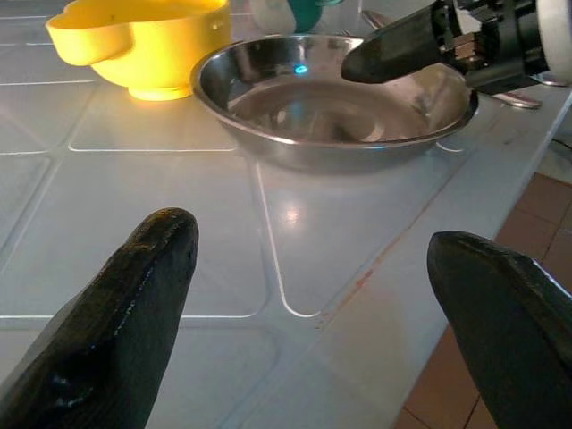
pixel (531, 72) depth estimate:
15.9 centimeters
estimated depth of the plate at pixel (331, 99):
25.1 centimeters
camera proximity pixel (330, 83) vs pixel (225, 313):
pixel (225, 313)
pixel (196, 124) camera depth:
23.0 centimeters
